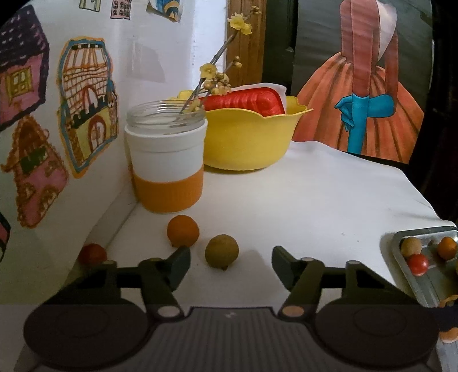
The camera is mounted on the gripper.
Do you know how wide the brownish-green round fruit at 222,250 is? 0.030 meters
From this vantage point, how far off is the yellow scalloped plastic bowl at 246,143? 0.252 meters
What's the range from the camera to the white table at 300,195? 0.273 meters
Distance from camera: which is greater, the orange round fruit at 183,230 or the red moulded tray at 249,103? the red moulded tray
In three-dimensional space, how far apart are the yellow scalloped plastic bowl at 246,143 and the brownish-green round fruit at 222,250? 0.142 meters
